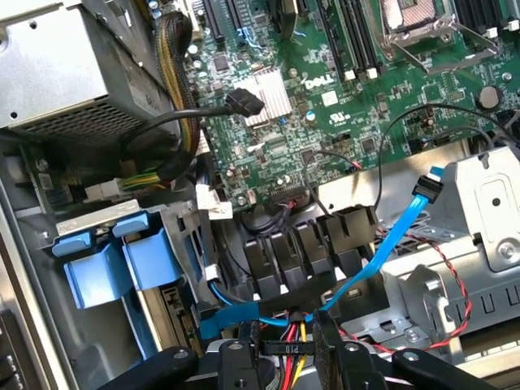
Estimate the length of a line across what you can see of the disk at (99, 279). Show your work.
Real size ≈ 2.6 cm
Edge pixels: (91, 255), (107, 302)
Size in pixels = sqrt((107 - 91)^2 + (302 - 255)^2) = 50 px
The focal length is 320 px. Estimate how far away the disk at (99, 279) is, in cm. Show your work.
Depth = focal length * real size / size in pixels = 320 * 2.6 / 50 = 16.6 cm
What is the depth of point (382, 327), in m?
0.230
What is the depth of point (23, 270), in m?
0.153
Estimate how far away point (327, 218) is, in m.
0.242
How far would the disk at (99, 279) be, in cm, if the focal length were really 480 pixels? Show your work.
Depth = focal length * real size / size in pixels = 480 * 2.6 / 50 = 25.0 cm
